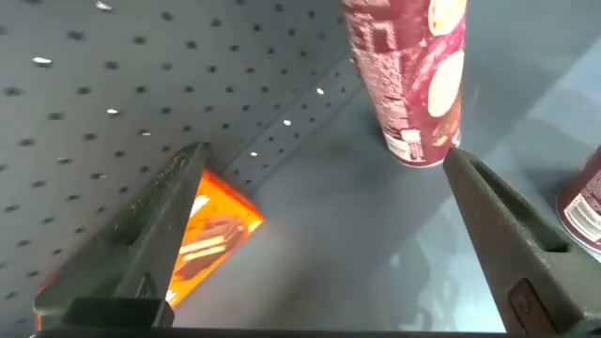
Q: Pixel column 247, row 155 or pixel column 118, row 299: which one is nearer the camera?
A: Pixel column 118, row 299
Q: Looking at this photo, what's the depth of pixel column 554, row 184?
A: 24.9 centimetres
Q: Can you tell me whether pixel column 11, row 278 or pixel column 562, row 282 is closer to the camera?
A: Pixel column 562, row 282
